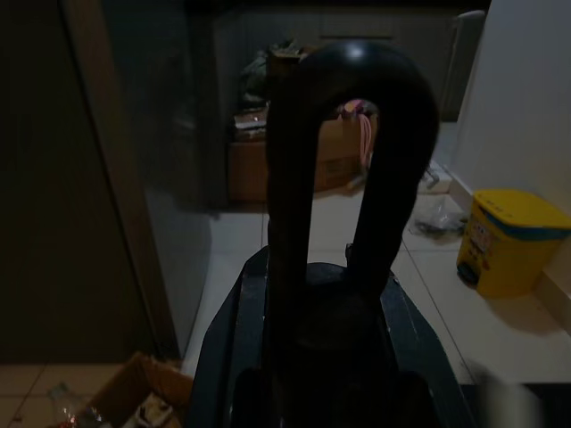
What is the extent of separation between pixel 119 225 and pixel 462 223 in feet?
3.653

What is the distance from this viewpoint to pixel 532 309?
38.83 inches

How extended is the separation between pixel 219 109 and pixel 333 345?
117.6cm

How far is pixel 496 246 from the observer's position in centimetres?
93.4

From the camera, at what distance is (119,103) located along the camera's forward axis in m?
0.490

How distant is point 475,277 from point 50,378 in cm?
113.4

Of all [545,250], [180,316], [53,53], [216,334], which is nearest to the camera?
[216,334]

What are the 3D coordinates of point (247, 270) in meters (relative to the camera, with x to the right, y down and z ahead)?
(-0.009, 0.013, 0.083)

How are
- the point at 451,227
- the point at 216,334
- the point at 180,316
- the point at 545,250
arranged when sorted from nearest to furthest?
the point at 216,334 → the point at 180,316 → the point at 545,250 → the point at 451,227

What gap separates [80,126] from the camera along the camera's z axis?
0.502 meters

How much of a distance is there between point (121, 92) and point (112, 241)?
0.258m

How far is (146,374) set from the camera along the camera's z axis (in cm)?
67.0

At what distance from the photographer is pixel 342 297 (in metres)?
0.070

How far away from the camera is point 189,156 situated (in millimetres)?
870

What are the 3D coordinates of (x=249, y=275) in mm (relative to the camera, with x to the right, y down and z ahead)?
(-8, 14, 80)

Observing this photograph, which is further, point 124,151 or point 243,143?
point 243,143

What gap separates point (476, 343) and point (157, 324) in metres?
0.767

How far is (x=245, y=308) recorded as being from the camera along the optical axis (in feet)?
0.238

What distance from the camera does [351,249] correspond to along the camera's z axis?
0.073 m

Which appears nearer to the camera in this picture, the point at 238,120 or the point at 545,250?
the point at 545,250

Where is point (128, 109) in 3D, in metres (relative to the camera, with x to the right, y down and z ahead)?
(-0.227, -0.151, 0.505)

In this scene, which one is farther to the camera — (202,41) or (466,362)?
(202,41)
